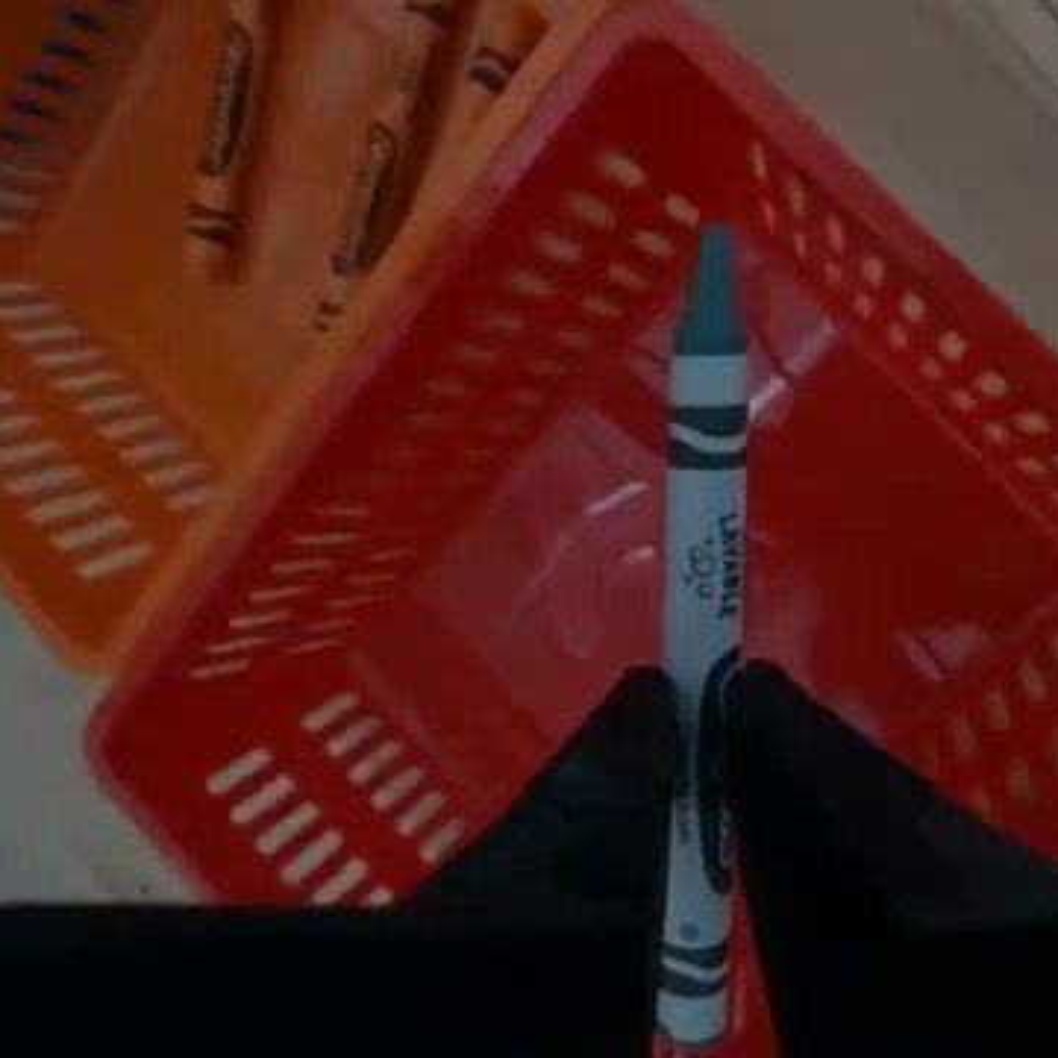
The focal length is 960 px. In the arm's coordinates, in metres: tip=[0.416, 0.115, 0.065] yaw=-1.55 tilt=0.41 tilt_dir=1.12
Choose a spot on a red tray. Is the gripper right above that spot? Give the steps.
Red tray: pixel (1047, 559)
Where the gripper would land: (811, 578)
Offset right in the image: about 0.038 m
Offset up in the image: about 0.006 m
Image right, in the arm's axes = (cos(yaw), sin(yaw)) = (cos(-1.55), sin(-1.55)) = (0.021, -1.000)
Image up, in the arm's axes = (-sin(yaw), cos(yaw)) = (1.000, 0.021)
Move = offset right * image right + offset up * image up = 0.038 * (0.021, -1.000) + 0.006 * (1.000, 0.021) = (0.007, -0.038) m
Goal = tip + move = (0.416, 0.115) + (0.007, -0.038) = (0.423, 0.077) m
Length of the move = sqrt(0.007^2 + (-0.038)^2) = 0.039 m
Lined up (within 0.02 m)? 0.039 >= 0.02, so no
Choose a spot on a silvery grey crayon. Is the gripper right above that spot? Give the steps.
Silvery grey crayon: pixel (700, 504)
Where the gripper would land: (811, 578)
Offset right in the image: about 0.001 m
Offset up in the image: about 0.023 m
Image right, in the arm's axes = (cos(yaw), sin(yaw)) = (cos(-1.55), sin(-1.55)) = (0.021, -1.000)
Image up, in the arm's axes = (-sin(yaw), cos(yaw)) = (1.000, 0.021)
Move = offset right * image right + offset up * image up = 0.001 * (0.021, -1.000) + 0.023 * (1.000, 0.021) = (0.023, -0.001) m
Goal = tip + move = (0.416, 0.115) + (0.023, -0.001) = (0.439, 0.114) m
Length of the move = sqrt(0.023^2 + (-0.001)^2) = 0.023 m
Lined up (within 0.02 m)? 0.023 >= 0.02, so no
